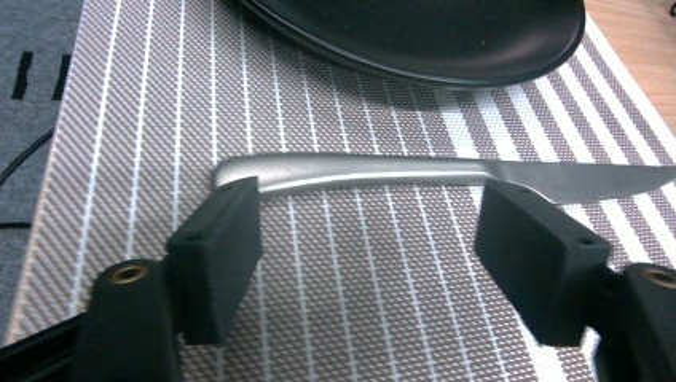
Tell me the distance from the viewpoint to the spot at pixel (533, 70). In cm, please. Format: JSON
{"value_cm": 14.9}
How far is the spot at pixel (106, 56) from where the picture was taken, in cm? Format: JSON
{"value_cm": 13.6}
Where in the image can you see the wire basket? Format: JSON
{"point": null}
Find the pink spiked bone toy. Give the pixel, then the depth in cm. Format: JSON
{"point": null, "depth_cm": null}
